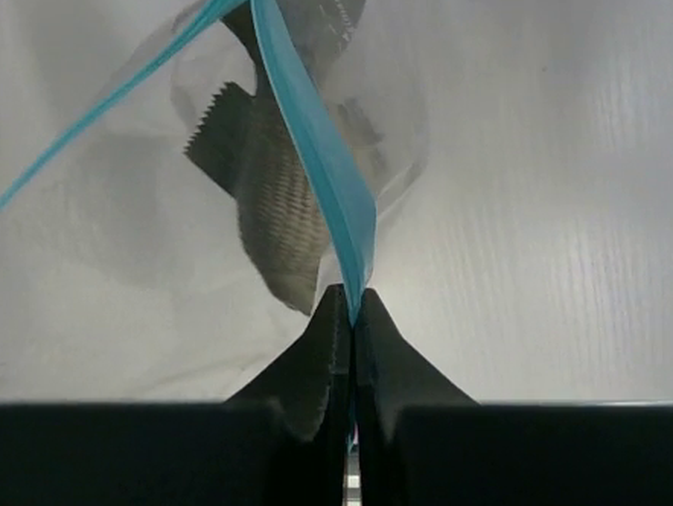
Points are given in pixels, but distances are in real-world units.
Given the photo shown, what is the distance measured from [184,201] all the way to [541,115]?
208 mm

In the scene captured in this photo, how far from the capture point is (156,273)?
38.3 cm

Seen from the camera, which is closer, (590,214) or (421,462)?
(421,462)

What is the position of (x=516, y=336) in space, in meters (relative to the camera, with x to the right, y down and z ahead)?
(0.093, 0.043, 0.306)

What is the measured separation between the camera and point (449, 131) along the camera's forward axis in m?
0.28

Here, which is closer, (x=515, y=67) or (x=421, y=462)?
(x=421, y=462)

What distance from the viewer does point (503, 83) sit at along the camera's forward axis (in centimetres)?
26.7

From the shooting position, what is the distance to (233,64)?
322 millimetres

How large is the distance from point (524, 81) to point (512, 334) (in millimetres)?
127

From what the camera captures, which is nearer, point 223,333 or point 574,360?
point 574,360

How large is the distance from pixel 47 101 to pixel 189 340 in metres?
0.17

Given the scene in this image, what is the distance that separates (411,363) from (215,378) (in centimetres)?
31.3

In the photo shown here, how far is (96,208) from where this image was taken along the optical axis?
1.244 ft

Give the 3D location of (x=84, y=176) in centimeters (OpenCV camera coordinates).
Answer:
(-15.6, -4.8, 37.4)

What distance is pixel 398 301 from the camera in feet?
1.05

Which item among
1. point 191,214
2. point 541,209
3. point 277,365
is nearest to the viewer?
point 277,365

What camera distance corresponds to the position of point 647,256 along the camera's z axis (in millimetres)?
272

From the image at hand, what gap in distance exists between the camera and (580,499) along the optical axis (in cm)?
3.1

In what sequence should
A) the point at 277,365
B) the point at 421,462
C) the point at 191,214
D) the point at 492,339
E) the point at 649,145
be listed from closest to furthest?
the point at 421,462 → the point at 277,365 → the point at 649,145 → the point at 492,339 → the point at 191,214

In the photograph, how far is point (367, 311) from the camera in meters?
0.13

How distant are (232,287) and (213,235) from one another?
0.110 feet

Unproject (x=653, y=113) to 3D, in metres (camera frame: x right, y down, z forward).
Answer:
(0.139, -0.061, 0.251)

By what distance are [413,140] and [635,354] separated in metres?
0.15
